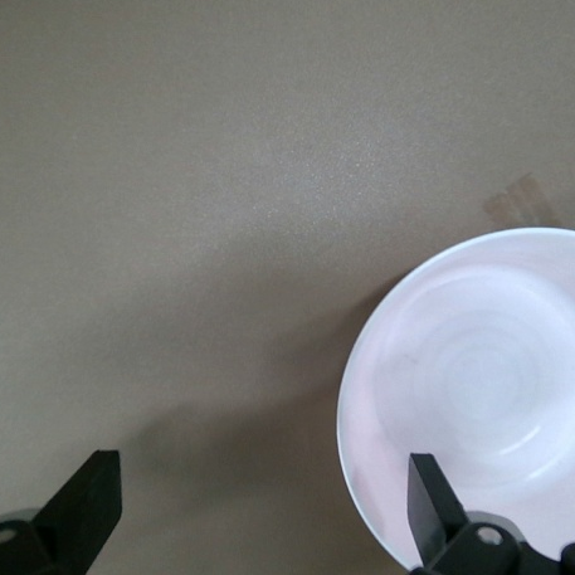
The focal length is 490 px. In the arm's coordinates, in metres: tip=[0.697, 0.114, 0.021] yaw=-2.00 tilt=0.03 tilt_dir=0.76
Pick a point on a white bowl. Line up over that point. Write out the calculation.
White bowl: pixel (529, 357)
Spot straight below the gripper: (272, 433)
Error right in the picture ≈ 0.097 m
Error up in the picture ≈ 0.028 m
Picture right, in the arm's axes = (cos(yaw), sin(yaw)) = (cos(-2.00), sin(-2.00)) = (-0.416, -0.909)
Picture up, in the arm's axes = (-sin(yaw), cos(yaw)) = (0.909, -0.416)
Move = error right × picture right + error up × picture up = 0.097 × (-0.416, -0.909) + 0.028 × (0.909, -0.416) = (-0.015, -0.100) m
Goal = tip + move = (0.697, 0.114) + (-0.015, -0.100) = (0.682, 0.014) m
Distance to move = √((-0.015)² + (-0.100)²) = 0.101 m
Lined up before the move (within 0.02 m)? 0.101 ≥ 0.02, so no
